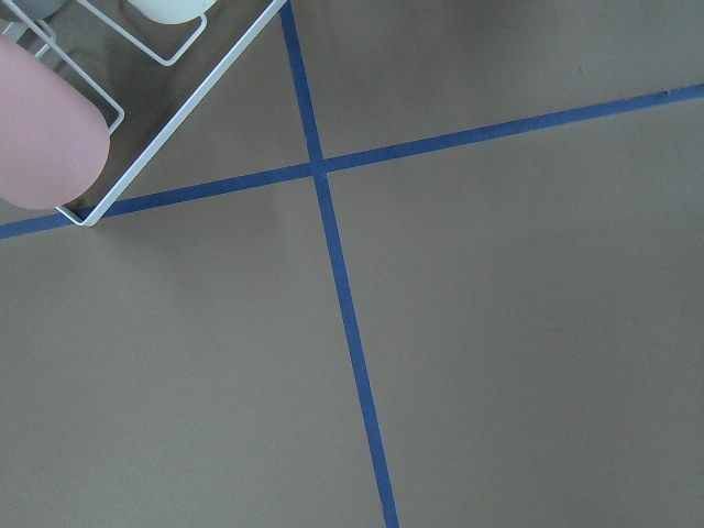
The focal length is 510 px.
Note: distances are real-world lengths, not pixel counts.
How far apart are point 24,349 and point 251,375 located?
164 millimetres

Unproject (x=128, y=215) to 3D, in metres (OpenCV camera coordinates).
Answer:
(-0.162, -0.037, 0.369)

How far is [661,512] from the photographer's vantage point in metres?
0.380

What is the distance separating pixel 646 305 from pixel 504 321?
0.107 m

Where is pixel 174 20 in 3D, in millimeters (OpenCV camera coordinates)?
(-100, -139, 288)

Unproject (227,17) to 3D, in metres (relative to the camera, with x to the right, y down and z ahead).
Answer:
(-0.090, -0.180, 0.367)

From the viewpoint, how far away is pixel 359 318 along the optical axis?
0.374 m

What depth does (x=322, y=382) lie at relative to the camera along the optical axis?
14.70 inches

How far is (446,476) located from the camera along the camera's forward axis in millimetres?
376

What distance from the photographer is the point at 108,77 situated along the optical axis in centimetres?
36.6

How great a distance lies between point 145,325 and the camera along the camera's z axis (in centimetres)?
37.0

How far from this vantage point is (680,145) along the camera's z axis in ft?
1.239

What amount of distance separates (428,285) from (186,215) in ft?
0.600

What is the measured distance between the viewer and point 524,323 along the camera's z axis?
37.6 centimetres

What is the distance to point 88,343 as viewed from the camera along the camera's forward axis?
36.9 centimetres

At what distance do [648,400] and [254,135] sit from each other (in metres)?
0.350

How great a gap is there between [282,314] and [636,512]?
0.302 metres

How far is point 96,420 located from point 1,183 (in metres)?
0.184
